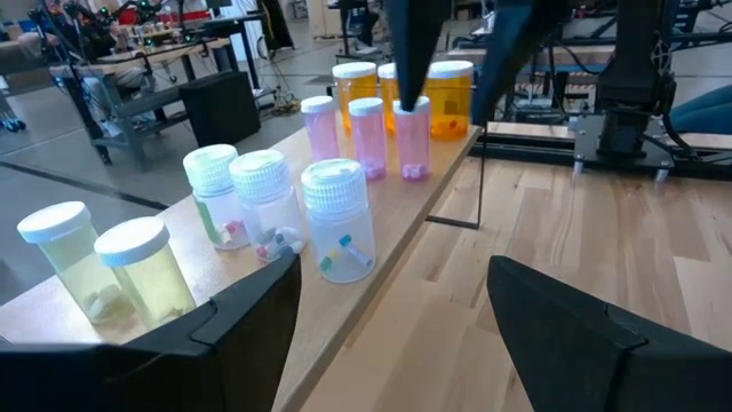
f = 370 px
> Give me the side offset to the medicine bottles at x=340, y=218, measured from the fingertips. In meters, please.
About 0.024 m left, I think.
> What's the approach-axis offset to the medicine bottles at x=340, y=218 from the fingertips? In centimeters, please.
7.7 cm or so.
